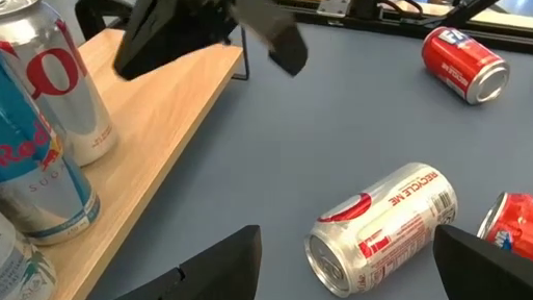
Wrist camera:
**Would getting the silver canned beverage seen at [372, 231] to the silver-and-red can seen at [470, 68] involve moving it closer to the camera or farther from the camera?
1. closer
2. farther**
2. farther

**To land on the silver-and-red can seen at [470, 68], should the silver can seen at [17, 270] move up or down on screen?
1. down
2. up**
2. up

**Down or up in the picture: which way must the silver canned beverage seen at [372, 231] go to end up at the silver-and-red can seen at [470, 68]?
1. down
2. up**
2. up

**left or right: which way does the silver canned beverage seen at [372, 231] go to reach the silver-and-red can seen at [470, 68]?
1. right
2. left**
1. right

